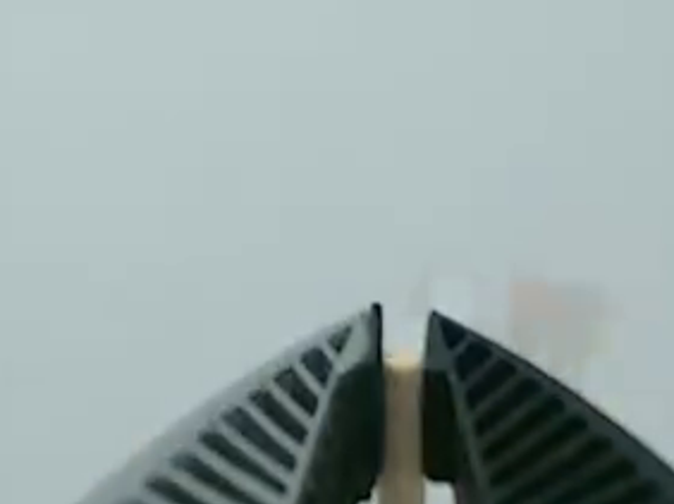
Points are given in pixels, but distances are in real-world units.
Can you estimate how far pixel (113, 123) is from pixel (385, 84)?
Roughly 11.0 centimetres.
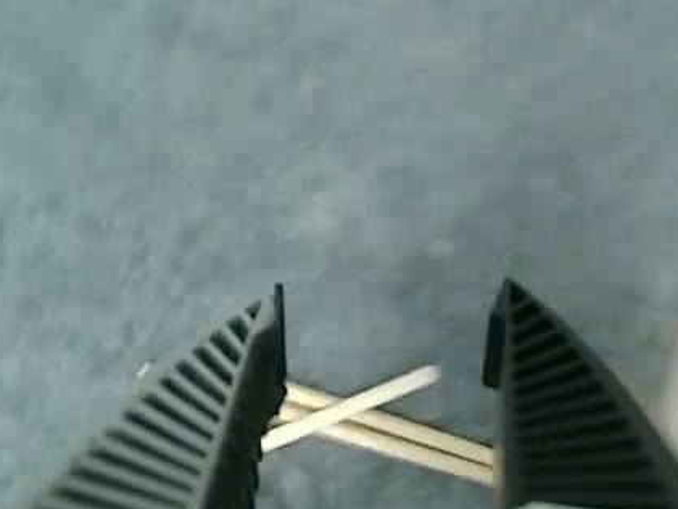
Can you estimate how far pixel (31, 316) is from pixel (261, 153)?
Roughly 8.9 centimetres.
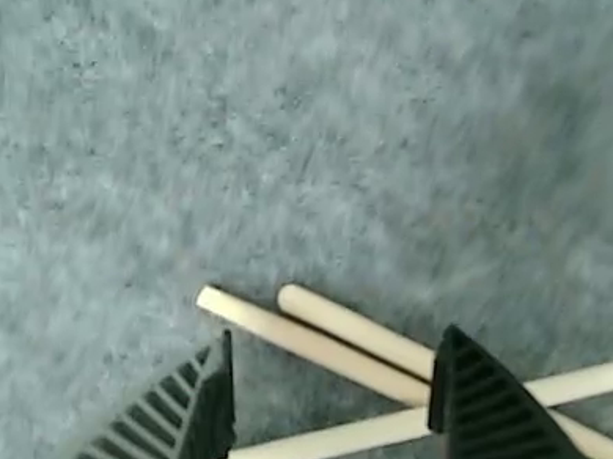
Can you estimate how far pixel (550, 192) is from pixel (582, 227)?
Roughly 1.1 centimetres.
